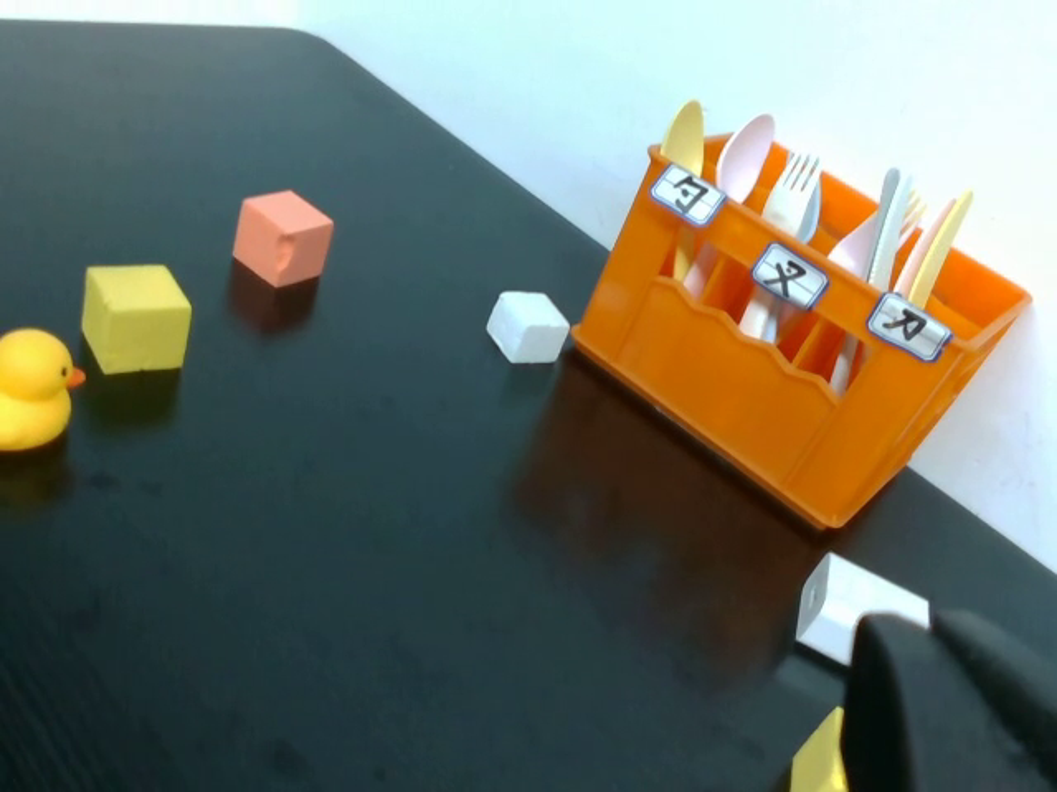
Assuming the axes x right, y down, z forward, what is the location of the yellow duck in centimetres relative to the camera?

[-18.8, -1.6, 39.1]

